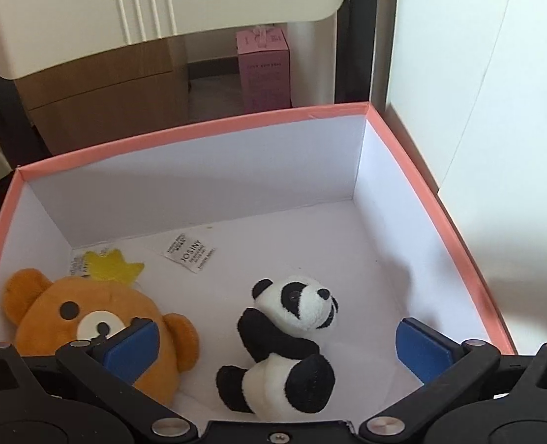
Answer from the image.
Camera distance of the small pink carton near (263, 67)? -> 89.3 centimetres
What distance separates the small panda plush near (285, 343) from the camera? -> 20.4 centimetres
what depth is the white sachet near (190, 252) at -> 30.7 centimetres
